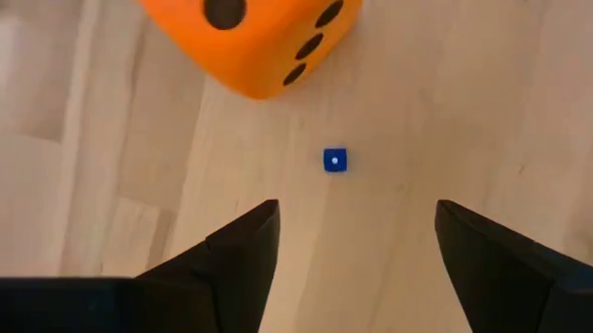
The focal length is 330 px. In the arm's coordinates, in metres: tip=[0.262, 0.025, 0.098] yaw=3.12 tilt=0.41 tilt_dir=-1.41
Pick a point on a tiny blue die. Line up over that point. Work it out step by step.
Tiny blue die: pixel (335, 161)
Going straight down, the gripper lands at: (353, 196)
Error right in the picture ≈ -0.011 m
Error up in the picture ≈ 0.022 m
Picture right, in the arm's axes = (cos(yaw), sin(yaw)) = (cos(3.12), sin(3.12)) = (-1.000, 0.022)
Picture up, in the arm's axes = (-sin(yaw), cos(yaw)) = (-0.022, -1.000)
Move = error right · picture right + error up · picture up = -0.011 · (-1.000, 0.022) + 0.022 · (-0.022, -1.000) = (0.011, -0.022) m
New position = tip + move = (0.262, 0.025) + (0.011, -0.022) = (0.273, 0.003) m
Length of the move = √(0.011² + (-0.022)²) = 0.025 m
Lined up before moving (within 0.02 m)? 0.025 ≥ 0.02, so no
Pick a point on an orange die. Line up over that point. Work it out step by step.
Orange die: pixel (251, 24)
Going straight down, the gripper lands at: (353, 196)
Error right in the picture ≈ -0.040 m
Error up in the picture ≈ 0.072 m
Picture right, in the arm's axes = (cos(yaw), sin(yaw)) = (cos(3.12), sin(3.12)) = (-1.000, 0.022)
Picture up, in the arm's axes = (-sin(yaw), cos(yaw)) = (-0.022, -1.000)
Move = error right · picture right + error up · picture up = -0.040 · (-1.000, 0.022) + 0.072 · (-0.022, -1.000) = (0.038, -0.073) m
New position = tip + move = (0.262, 0.025) + (0.038, -0.073) = (0.300, -0.048) m
Length of the move = √(0.038² + (-0.073)²) = 0.082 m
Lined up before moving (within 0.02 m)? 0.082 ≥ 0.02, so no
